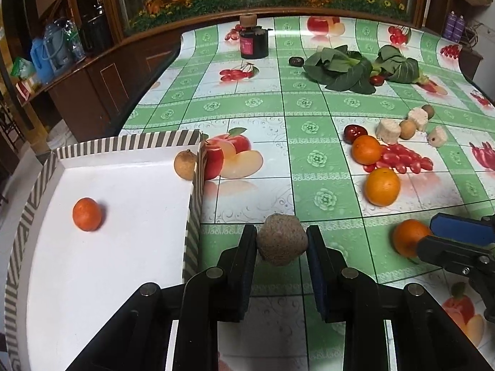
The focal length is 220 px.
Copying the photo's arrangement of the tan fruit near (185,164) and the rough brown fruit near (282,243) onto a shelf, which side would the tan fruit near (185,164) occupy, left or right?
left
If a divider is placed between the rough brown fruit near (282,243) and the tan fruit near (185,164), on which side of it in the image does the rough brown fruit near (282,243) end up, right or left?
right
